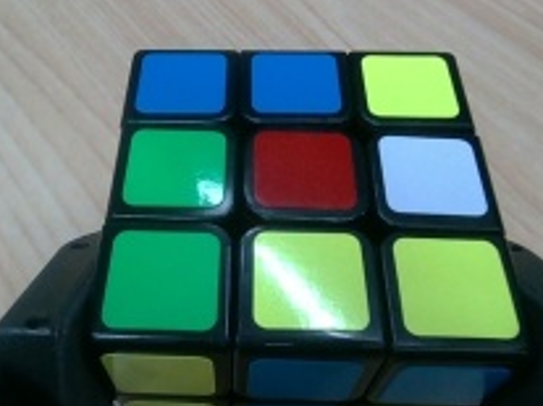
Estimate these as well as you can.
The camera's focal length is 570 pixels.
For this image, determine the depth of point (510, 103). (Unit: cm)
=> 19
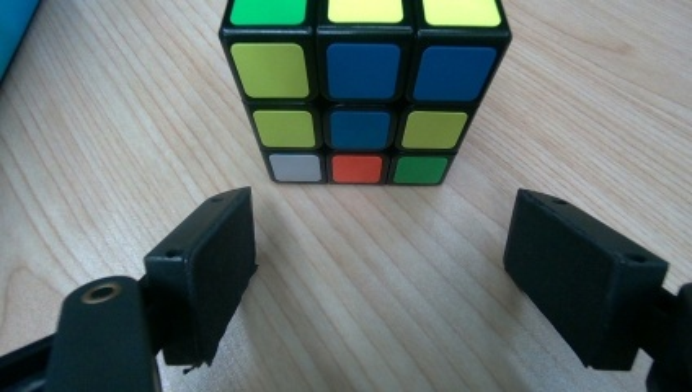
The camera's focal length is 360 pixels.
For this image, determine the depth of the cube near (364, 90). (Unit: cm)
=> 8
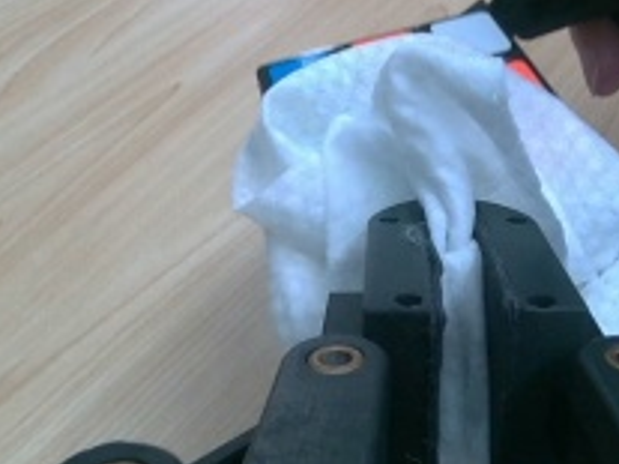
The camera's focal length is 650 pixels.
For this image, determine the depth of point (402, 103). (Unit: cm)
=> 10
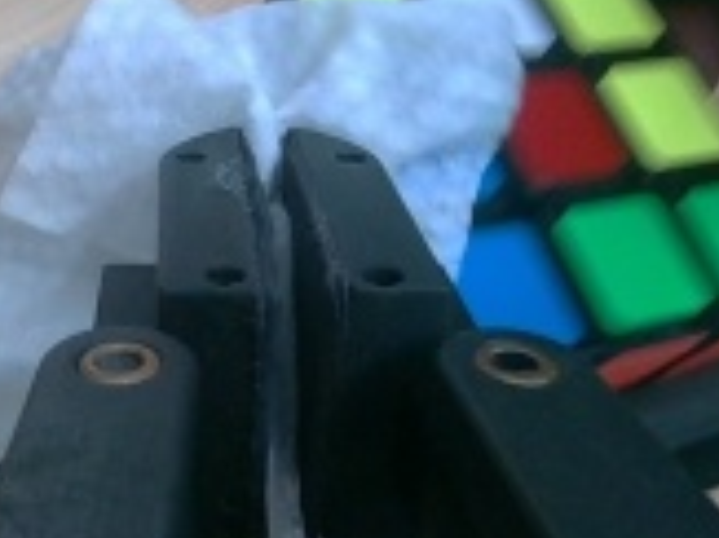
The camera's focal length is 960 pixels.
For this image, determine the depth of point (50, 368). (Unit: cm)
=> 7
